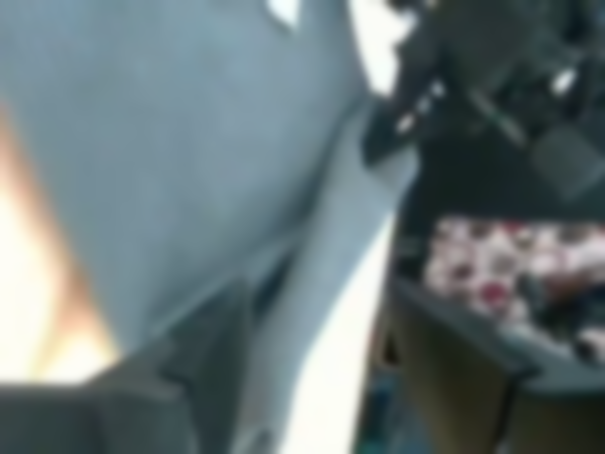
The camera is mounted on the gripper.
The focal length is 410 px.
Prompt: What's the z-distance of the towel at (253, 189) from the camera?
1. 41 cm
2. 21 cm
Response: 2

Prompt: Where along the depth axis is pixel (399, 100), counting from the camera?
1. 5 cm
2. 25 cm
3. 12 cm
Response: 2

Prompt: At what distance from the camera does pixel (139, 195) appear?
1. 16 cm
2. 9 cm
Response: 1

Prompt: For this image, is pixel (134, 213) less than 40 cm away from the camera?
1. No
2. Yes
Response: 2

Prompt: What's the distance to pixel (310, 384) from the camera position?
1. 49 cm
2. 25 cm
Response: 2

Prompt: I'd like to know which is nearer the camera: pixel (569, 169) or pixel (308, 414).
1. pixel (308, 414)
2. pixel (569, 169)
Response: 2

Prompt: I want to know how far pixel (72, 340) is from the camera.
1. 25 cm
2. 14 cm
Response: 2

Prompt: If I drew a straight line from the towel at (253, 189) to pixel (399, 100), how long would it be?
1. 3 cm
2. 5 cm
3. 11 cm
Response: 3

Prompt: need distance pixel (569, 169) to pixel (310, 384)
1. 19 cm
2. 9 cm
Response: 1

